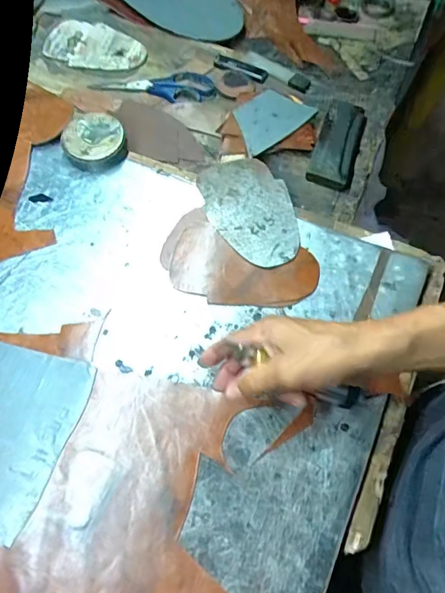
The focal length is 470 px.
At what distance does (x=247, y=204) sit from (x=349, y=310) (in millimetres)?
172

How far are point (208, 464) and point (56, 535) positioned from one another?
0.14 meters

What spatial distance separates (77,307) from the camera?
0.49m

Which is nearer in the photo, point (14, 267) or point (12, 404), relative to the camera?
point (12, 404)

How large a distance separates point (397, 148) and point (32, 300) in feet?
4.96

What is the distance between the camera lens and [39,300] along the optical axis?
0.49 metres

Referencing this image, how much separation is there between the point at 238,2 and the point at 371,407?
2.234 ft

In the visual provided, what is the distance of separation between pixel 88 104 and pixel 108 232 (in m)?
0.24

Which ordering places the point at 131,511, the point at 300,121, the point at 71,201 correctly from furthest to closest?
the point at 300,121 → the point at 71,201 → the point at 131,511

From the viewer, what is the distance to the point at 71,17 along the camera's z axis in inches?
29.03

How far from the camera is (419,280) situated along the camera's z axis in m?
0.49

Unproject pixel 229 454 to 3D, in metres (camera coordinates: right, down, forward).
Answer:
(0.007, 0.146, 0.429)

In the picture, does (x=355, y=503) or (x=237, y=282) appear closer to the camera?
(x=355, y=503)

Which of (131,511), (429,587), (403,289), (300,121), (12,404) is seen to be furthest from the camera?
(300,121)

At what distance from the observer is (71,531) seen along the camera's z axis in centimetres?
39.7

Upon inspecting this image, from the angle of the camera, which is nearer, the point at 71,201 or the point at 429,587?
the point at 429,587

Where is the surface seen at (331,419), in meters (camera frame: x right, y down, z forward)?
(0.103, 0.116, 0.439)

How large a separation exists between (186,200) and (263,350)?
0.24m

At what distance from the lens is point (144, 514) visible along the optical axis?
403mm

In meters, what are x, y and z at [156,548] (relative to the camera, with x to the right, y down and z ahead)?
(-0.055, 0.213, 0.393)

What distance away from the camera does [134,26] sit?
72.8 centimetres

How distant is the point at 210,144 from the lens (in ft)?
2.07

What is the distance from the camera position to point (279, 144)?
60.9 cm
